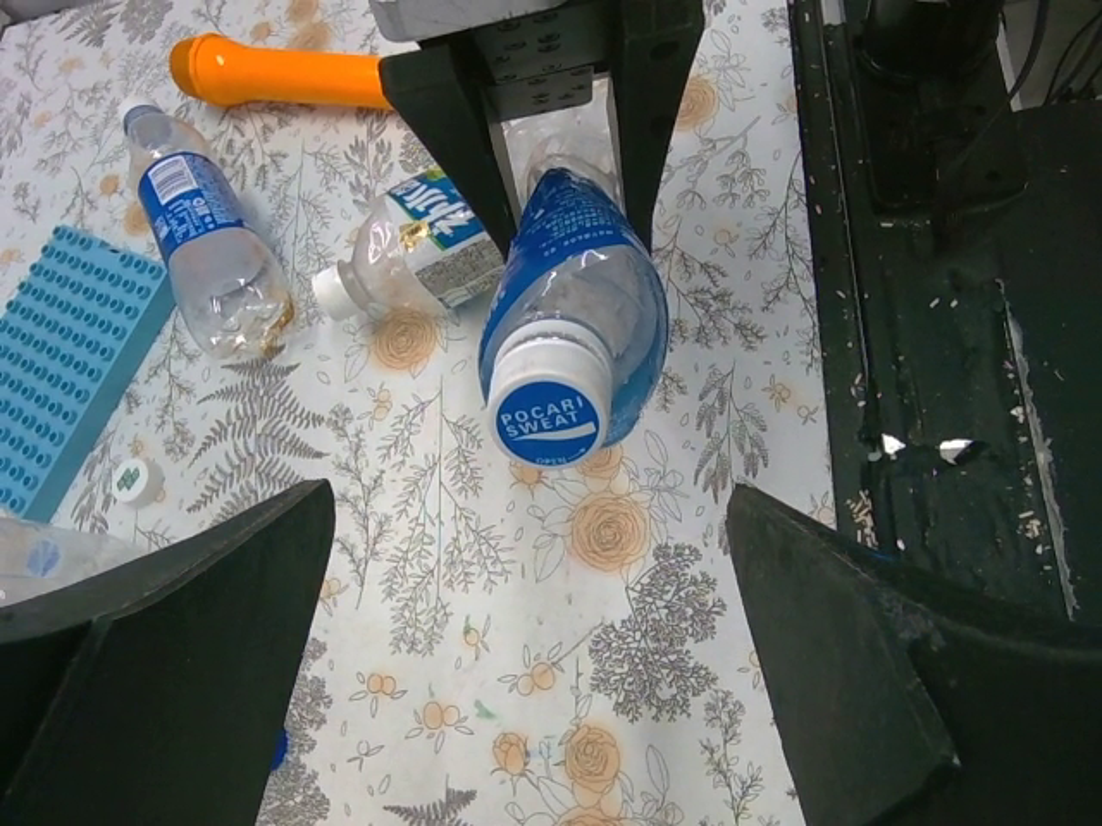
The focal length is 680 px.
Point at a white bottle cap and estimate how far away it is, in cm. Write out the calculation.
Location: (548, 403)
Endpoints: (543, 466), (557, 320)
Apparent span = sqrt((557 - 543)^2 + (466 - 320)^2) = 147 px
Actual span: about 3.6 cm
Distance = focal length * actual span / apparent span = 680 * 3.6 / 147 = 16.7 cm
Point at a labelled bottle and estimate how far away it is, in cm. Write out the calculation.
Location: (231, 291)
Endpoints: (157, 242), (241, 211)
Apparent span = sqrt((241 - 157)^2 + (242 - 211)^2) = 90 px
Actual span: about 5.4 cm
Distance = focal length * actual span / apparent span = 680 * 5.4 / 90 = 40.8 cm
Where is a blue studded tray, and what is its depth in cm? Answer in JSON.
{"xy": [81, 322], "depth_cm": 46.7}
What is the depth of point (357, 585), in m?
0.372
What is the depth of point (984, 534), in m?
0.299
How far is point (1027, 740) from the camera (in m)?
0.060
